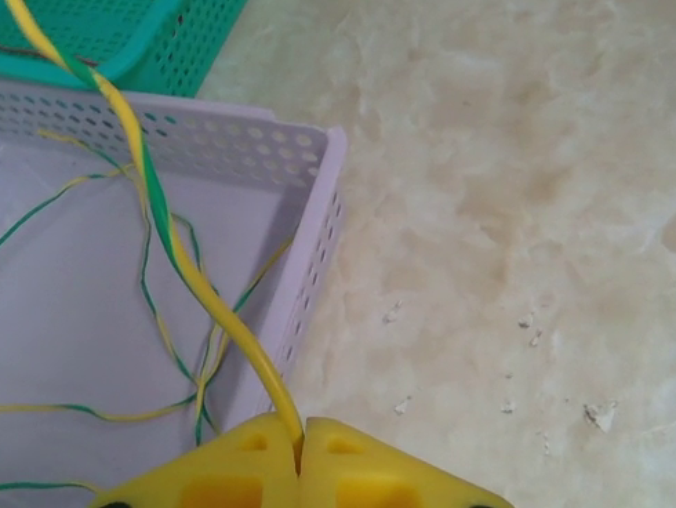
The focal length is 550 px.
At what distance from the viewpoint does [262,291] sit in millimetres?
336

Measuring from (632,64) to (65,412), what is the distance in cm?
41.8

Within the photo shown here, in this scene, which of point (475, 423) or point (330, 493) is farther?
point (475, 423)

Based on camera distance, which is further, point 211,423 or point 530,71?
point 530,71

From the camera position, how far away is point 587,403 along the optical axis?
279mm

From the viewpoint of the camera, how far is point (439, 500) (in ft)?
0.218

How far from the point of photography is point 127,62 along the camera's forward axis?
0.965ft

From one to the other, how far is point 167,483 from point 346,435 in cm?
2.8

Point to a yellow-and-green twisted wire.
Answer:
(160, 210)

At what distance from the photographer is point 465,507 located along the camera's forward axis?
65mm

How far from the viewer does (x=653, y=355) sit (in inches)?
11.13

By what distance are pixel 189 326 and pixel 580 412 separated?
223mm

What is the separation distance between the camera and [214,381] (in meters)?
0.318

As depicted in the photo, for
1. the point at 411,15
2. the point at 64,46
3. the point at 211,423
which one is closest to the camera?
the point at 211,423

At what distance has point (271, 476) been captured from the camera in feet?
0.232

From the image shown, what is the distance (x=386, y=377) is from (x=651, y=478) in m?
0.130

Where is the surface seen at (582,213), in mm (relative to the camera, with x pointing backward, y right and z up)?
(-320, 139, 23)

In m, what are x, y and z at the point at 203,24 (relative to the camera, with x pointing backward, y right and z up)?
(-0.378, -0.096, 0.164)
